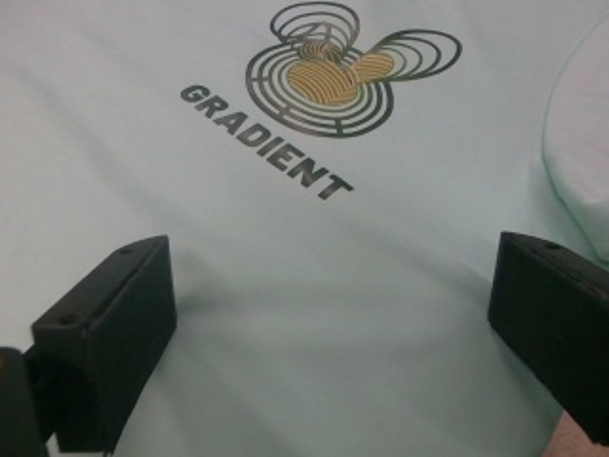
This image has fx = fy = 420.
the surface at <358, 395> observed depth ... 10.7 cm
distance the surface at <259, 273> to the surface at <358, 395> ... 4.1 cm
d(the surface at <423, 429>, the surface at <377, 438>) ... 1.2 cm
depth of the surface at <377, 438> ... 10.2 cm
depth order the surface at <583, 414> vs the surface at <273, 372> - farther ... the surface at <273, 372>
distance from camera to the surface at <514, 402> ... 8.7 cm
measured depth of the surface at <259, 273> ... 10.0 cm
